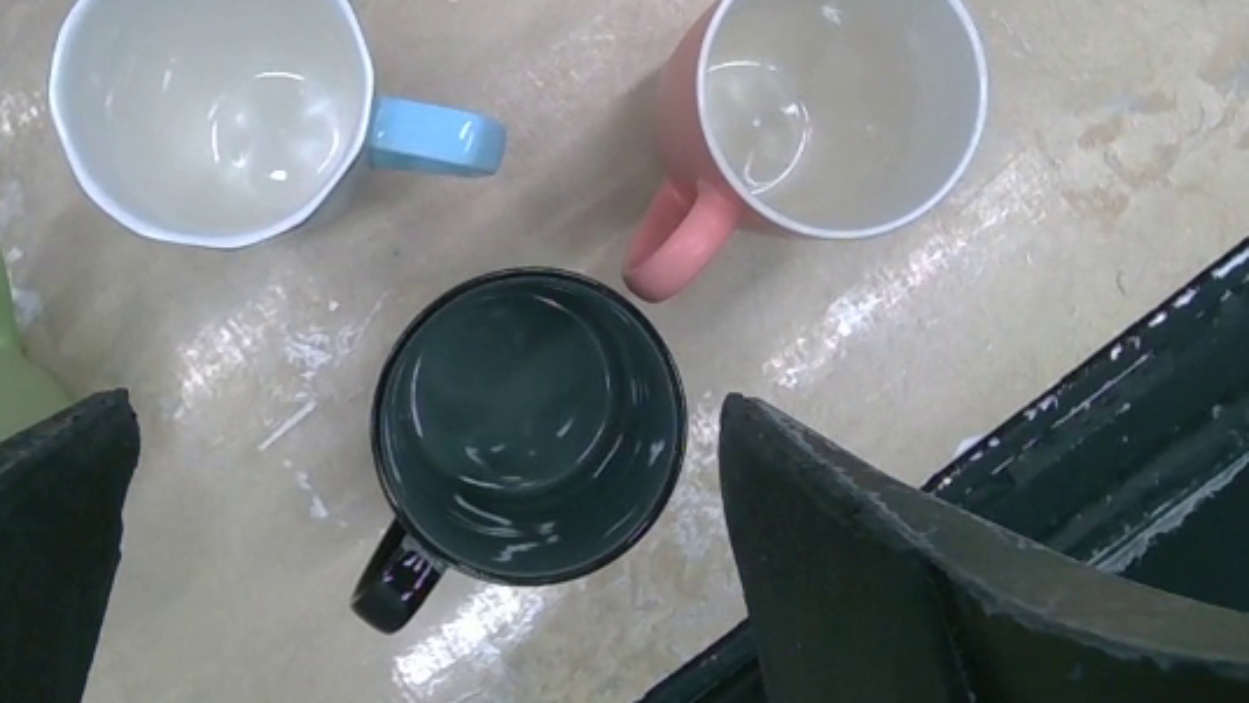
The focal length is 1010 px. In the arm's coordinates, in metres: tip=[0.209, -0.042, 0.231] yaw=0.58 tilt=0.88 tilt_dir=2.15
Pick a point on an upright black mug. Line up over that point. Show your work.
Upright black mug: at (535, 388)
Where the gripper would land: (448, 343)
Offset right in the picture ≈ 0.031 m
Offset up in the picture ≈ -0.016 m
Picture right, in the arm's axes = (cos(yaw), sin(yaw)) = (cos(0.58), sin(0.58)) = (0.836, 0.548)
Picture up, in the arm's axes = (-sin(yaw), cos(yaw)) = (-0.548, 0.836)
Move = offset right × picture right + offset up × picture up = 0.031 × (0.836, 0.548) + (-0.016) × (-0.548, 0.836) = (0.035, 0.004) m
Target = tip + move = (0.209, -0.042) + (0.035, 0.004) = (0.244, -0.038) m
Length of the move = √(0.035² + 0.004²) = 0.035 m
Lined up already (within 0.02 m)? 0.035 ≥ 0.02, so no
